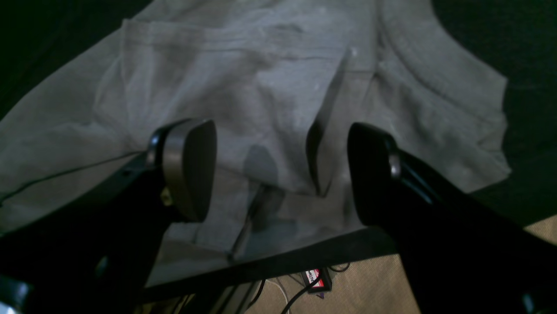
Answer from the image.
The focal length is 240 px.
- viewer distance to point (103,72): 206 millimetres
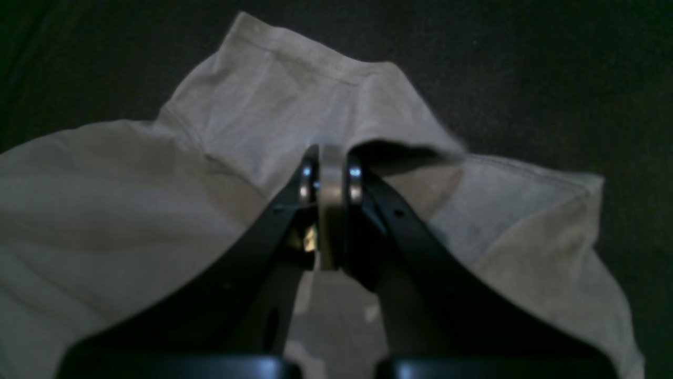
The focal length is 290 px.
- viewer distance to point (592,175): 151 millimetres
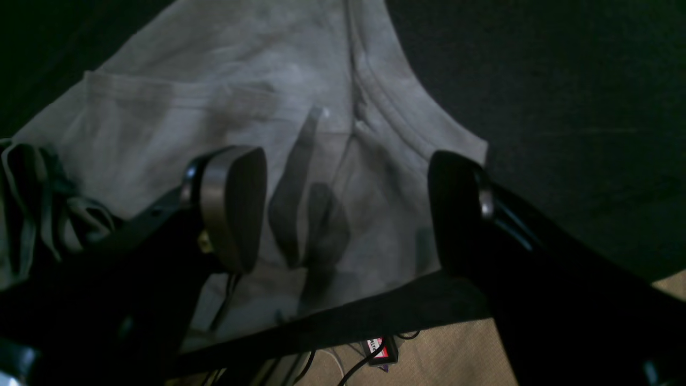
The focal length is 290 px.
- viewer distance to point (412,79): 172 millimetres
